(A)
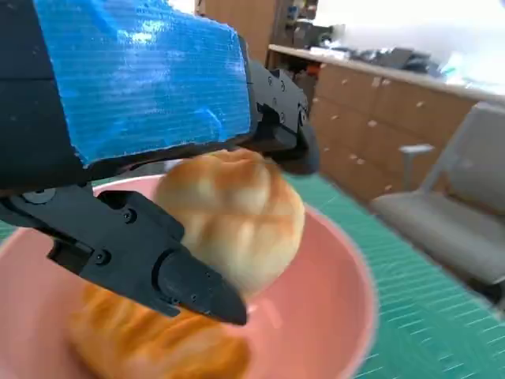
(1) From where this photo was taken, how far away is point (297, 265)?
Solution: 23.3 centimetres.
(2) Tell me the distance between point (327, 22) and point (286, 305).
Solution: 320.3 centimetres.
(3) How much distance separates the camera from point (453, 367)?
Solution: 23.6 centimetres.
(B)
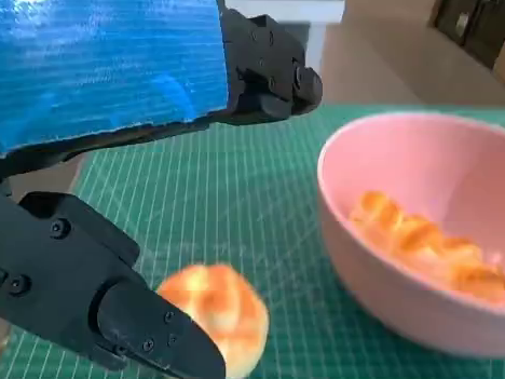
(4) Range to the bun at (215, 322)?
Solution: 22.9 centimetres.
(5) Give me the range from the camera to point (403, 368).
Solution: 27.3 centimetres.
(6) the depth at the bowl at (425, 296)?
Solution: 21.4 centimetres.
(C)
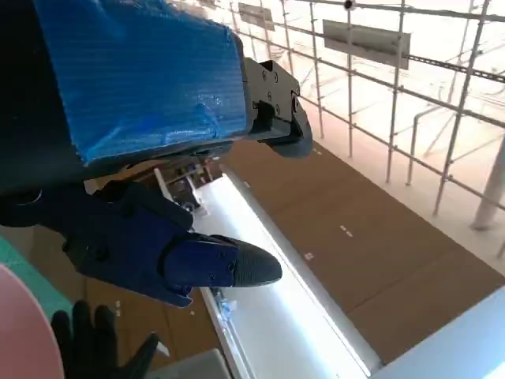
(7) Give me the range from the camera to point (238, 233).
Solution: 291.3 centimetres.
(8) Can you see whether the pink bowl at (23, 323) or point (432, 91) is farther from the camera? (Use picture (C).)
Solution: Point (432, 91).
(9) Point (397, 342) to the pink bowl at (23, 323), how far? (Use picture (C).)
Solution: 181.7 centimetres.
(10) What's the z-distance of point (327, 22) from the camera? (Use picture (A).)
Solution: 287.6 centimetres.
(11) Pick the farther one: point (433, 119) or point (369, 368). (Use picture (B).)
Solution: Point (433, 119).
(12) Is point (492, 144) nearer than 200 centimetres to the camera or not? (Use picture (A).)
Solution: Yes.
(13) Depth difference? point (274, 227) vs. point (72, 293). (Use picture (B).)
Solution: 28.5 centimetres.
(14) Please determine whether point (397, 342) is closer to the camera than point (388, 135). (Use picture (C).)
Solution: Yes.
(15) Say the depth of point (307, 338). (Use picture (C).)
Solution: 202.4 centimetres.
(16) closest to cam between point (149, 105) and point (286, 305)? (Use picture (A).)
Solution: Point (149, 105).
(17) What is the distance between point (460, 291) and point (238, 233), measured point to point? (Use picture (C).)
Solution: 176.2 centimetres.
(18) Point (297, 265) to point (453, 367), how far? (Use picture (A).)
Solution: 14.5 centimetres.
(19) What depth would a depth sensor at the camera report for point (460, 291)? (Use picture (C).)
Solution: 176.6 centimetres.
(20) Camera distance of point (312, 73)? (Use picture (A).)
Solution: 267.3 centimetres.
